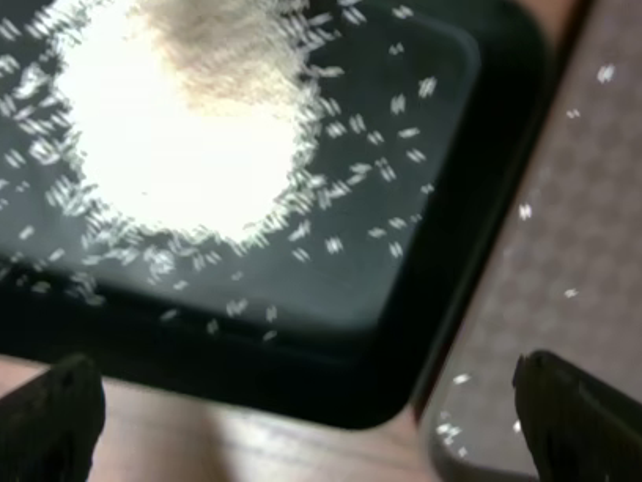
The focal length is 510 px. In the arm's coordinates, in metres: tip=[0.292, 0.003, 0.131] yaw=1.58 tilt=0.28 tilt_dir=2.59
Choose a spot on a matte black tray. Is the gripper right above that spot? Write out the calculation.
Matte black tray: pixel (359, 303)
Where the gripper would land: (257, 207)
Error right in the image ≈ 0.050 m
Error up in the image ≈ -0.049 m
Image right, in the arm's axes = (cos(yaw), sin(yaw)) = (cos(1.58), sin(1.58)) = (-0.009, 1.000)
Image up, in the arm's axes = (-sin(yaw), cos(yaw)) = (-1.000, -0.009)
Move = error right × image right + error up × image up = 0.050 × (-0.009, 1.000) + (-0.049) × (-1.000, -0.009) = (0.049, 0.050) m
Target = tip + move = (0.292, 0.003) + (0.049, 0.050) = (0.341, 0.053) m
Length of the move = √(0.049² + 0.050²) = 0.070 m
Lined up (within 0.02 m)? 0.070 ≥ 0.02, so no
